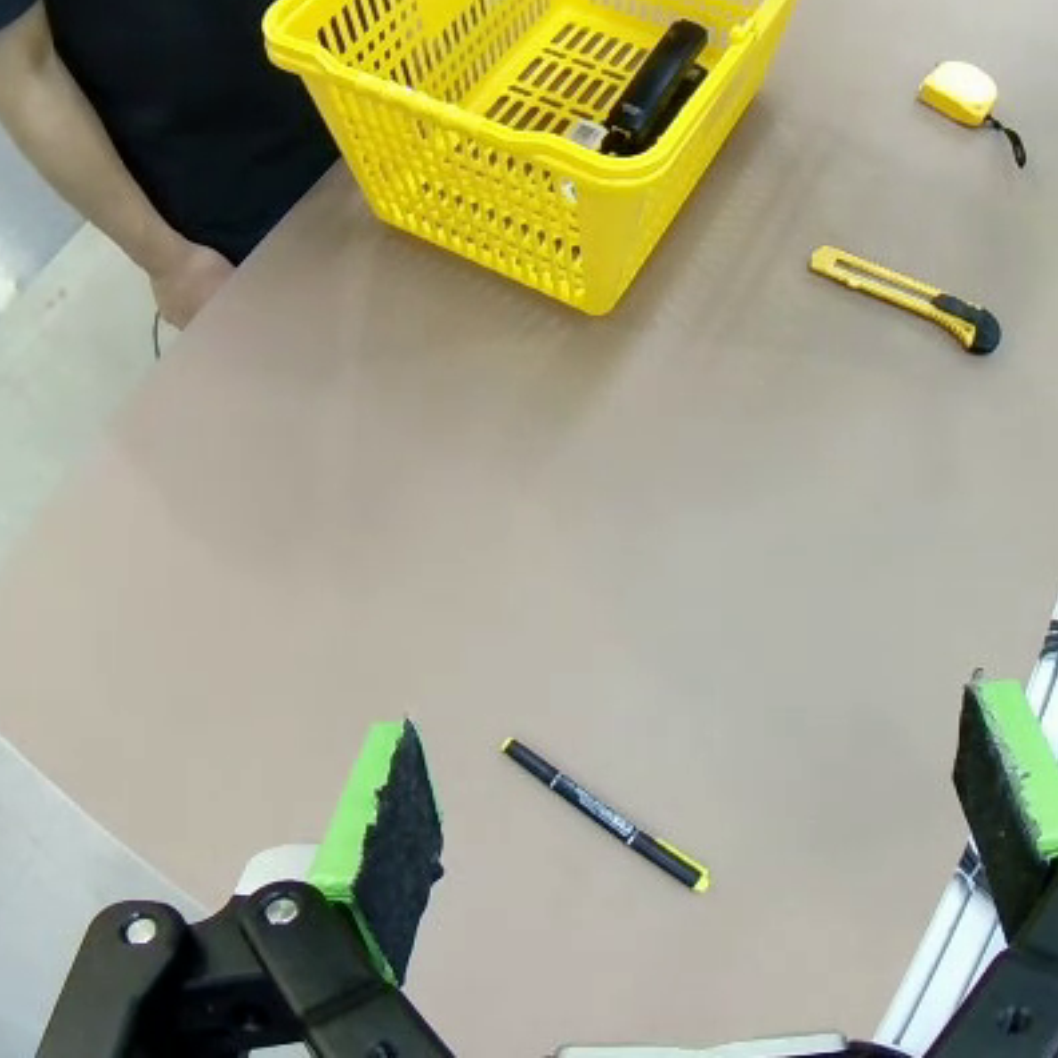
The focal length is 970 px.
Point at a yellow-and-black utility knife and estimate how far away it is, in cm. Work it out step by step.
Position in the image: (960, 316)
Edge pixels: (821, 249), (999, 341)
Size in the image = √((999 − 821)² + (341 − 249)²) = 200 px
Physical size ≈ 14.2 cm
Distance from the camera = focal length × physical size / size in the image = 970 × 14.2 / 200 = 68.9 cm
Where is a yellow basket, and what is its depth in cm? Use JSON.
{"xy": [484, 17], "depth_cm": 68.4}
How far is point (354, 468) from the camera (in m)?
0.581
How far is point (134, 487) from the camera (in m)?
0.564
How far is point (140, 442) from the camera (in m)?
0.579
